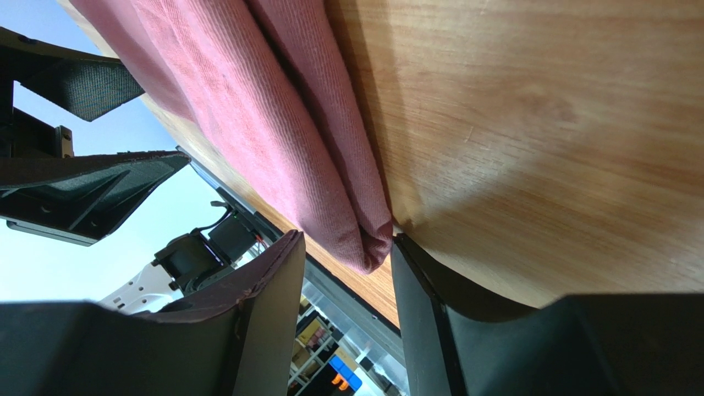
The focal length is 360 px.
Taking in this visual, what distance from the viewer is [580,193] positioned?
0.066 m

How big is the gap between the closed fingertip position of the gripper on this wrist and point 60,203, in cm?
18.0

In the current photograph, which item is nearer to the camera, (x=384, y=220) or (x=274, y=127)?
(x=274, y=127)

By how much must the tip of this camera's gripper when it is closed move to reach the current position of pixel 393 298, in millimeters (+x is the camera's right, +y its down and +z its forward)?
(33, 53, 96)

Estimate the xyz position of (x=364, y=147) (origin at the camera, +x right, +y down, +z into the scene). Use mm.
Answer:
(5, -15, 105)

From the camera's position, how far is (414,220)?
130mm

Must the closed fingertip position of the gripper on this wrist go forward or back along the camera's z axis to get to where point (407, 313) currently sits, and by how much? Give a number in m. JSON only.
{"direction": "back", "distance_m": 0.040}

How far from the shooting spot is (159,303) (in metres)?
0.477

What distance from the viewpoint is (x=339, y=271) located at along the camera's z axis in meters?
0.336

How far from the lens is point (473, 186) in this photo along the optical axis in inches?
3.53

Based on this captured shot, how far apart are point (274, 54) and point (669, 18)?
2.90 inches

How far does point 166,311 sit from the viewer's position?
0.067 metres

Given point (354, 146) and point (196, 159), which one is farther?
point (196, 159)

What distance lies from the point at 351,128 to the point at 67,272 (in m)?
0.862

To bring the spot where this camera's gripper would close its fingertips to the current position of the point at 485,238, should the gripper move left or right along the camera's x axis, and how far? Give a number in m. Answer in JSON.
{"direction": "right", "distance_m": 0.041}

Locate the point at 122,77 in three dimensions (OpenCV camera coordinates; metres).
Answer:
(-0.164, -0.087, 0.256)

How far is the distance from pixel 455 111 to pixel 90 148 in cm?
78.5

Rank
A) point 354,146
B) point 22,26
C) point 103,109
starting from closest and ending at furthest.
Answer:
point 354,146 < point 103,109 < point 22,26

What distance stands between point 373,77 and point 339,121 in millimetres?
15

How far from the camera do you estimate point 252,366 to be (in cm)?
7.6

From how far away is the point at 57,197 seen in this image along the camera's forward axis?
0.204m

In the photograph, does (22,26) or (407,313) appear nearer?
(407,313)

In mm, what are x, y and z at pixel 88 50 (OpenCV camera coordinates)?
(-441, -249, 596)

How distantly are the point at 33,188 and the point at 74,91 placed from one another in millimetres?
96

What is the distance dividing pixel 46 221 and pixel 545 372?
250mm

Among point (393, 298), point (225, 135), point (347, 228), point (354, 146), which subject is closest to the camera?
point (354, 146)

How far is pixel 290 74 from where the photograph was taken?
9.1 centimetres
